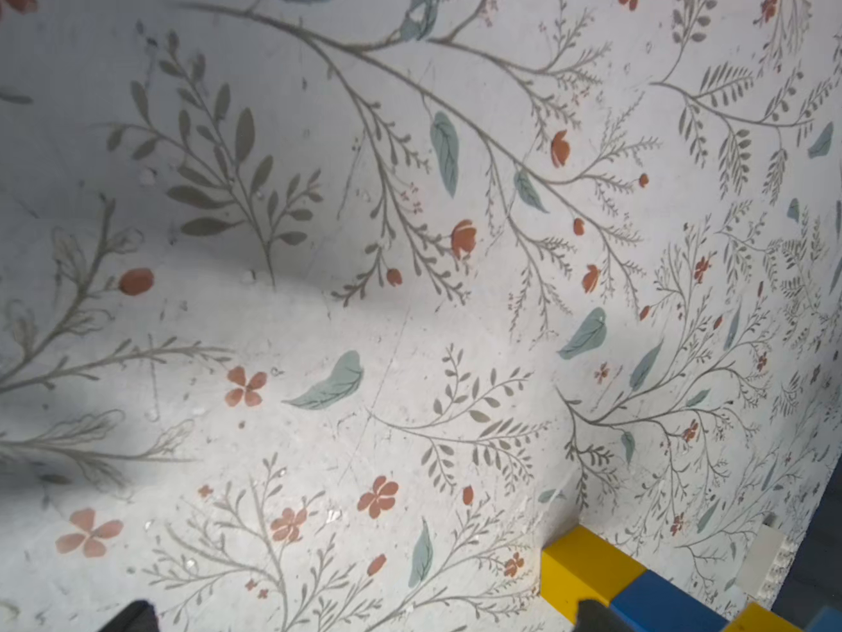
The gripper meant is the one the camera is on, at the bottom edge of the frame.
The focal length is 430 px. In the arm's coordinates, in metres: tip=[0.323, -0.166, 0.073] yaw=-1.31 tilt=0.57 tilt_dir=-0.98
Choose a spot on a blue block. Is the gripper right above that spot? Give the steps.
Blue block: at (676, 624)
Where the gripper would land: (272, 497)
Offset right in the picture: about 0.159 m
Offset up in the picture: about -0.078 m
Picture right, in the arm's axes = (cos(yaw), sin(yaw)) = (cos(-1.31), sin(-1.31)) = (0.258, -0.966)
Picture up, in the arm's axes = (-sin(yaw), cos(yaw)) = (0.966, 0.258)
Move = offset right * picture right + offset up * picture up = 0.159 * (0.258, -0.966) + (-0.078) * (0.966, 0.258) = (-0.034, -0.174) m
Goal = tip + move = (0.323, -0.166) + (-0.034, -0.174) = (0.289, -0.340) m
Length of the move = sqrt((-0.034)^2 + (-0.174)^2) = 0.177 m
Lined up (within 0.02 m)? 0.177 >= 0.02, so no
